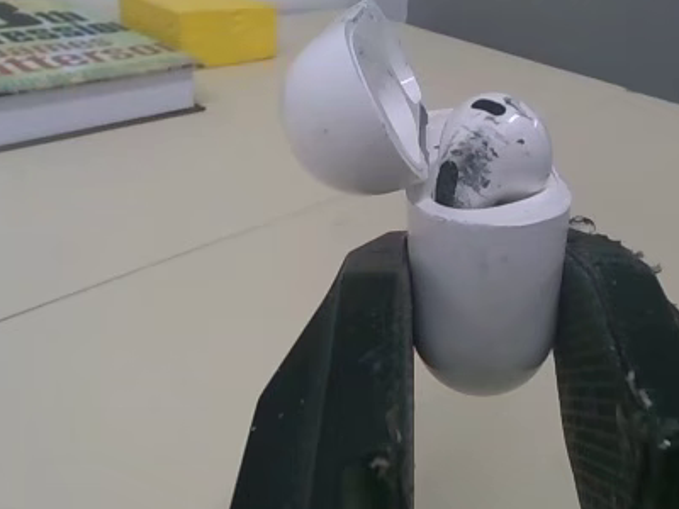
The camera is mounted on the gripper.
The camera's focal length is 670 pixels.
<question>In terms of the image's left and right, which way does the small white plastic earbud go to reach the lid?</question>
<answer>Left</answer>
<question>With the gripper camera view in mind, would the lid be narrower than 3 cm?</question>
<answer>Yes</answer>
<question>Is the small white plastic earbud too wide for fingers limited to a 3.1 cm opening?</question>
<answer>No</answer>
